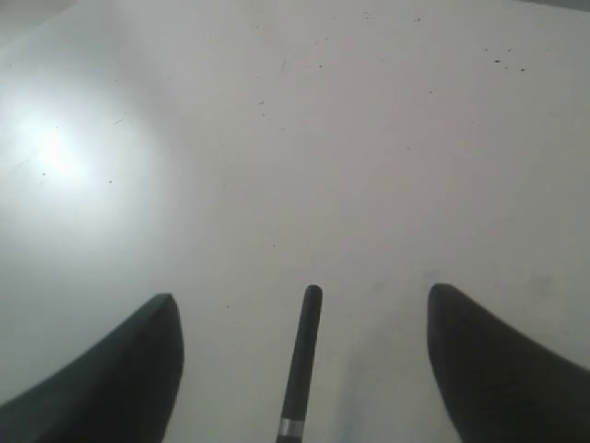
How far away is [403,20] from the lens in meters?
0.40

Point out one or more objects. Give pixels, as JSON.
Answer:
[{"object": "thin silver band", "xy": [292, 426]}]

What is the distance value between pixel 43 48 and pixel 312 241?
0.56m

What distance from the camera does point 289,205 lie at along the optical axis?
295mm

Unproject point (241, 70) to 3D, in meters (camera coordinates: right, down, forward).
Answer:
(-0.050, -0.124, 0.429)

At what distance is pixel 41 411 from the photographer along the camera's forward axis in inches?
2.59

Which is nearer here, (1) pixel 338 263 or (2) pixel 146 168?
(1) pixel 338 263

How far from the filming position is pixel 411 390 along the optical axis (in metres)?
0.20

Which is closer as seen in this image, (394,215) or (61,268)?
(394,215)

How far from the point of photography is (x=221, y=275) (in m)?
0.27

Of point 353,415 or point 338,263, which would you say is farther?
point 338,263

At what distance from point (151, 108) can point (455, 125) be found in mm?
278

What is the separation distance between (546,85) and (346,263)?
0.589 ft

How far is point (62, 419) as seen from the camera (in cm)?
6.5

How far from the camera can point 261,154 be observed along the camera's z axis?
1.112 feet

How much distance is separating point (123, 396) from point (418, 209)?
0.678 feet

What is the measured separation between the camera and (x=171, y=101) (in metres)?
0.43

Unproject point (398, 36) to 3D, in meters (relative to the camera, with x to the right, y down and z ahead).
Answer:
(0.089, -0.140, 0.386)
